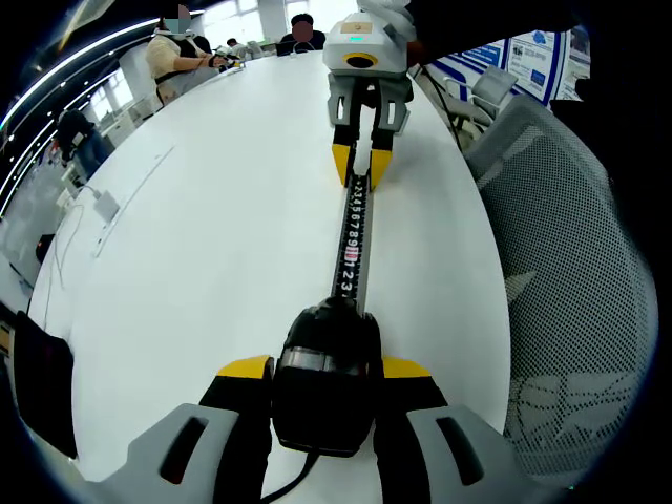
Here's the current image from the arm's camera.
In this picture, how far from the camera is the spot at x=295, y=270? The spot at x=295, y=270 sits 199mm from the camera.
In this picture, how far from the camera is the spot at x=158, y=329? The spot at x=158, y=329 sits 166mm from the camera.
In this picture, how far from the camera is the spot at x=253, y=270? The spot at x=253, y=270 sits 198mm from the camera.
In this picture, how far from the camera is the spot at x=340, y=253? The spot at x=340, y=253 sits 200mm from the camera.
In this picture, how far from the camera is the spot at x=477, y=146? The spot at x=477, y=146 sits 253mm from the camera.
